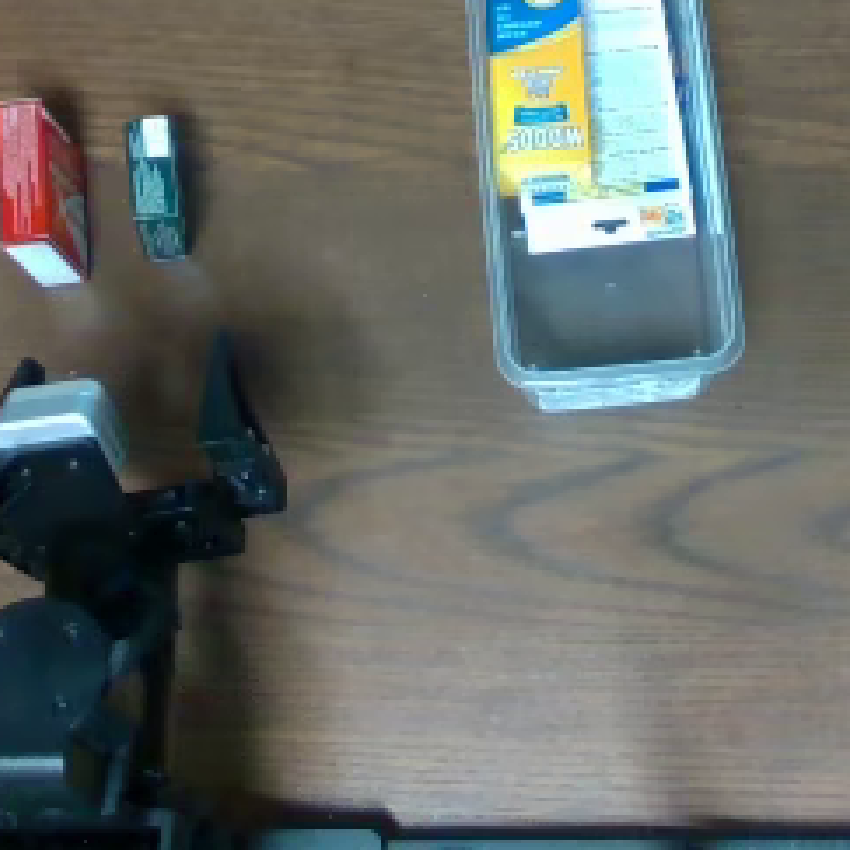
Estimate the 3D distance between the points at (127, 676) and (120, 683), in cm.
0.9
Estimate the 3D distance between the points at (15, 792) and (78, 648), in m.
0.058
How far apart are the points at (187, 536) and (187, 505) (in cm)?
3.8
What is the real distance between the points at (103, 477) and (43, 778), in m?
0.162
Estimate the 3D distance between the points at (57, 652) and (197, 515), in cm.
11.2
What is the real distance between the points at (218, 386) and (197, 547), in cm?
7.6
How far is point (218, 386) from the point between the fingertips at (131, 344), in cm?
6.8
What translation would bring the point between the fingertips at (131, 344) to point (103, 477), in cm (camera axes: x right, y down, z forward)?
0.3, 5.6, -5.7
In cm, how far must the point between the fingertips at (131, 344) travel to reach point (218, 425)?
8.8
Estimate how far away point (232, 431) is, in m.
0.703
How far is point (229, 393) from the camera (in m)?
0.722
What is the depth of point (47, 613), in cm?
60.4
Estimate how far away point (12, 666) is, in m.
0.595
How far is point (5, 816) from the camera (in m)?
0.643
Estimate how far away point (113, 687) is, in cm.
60.7
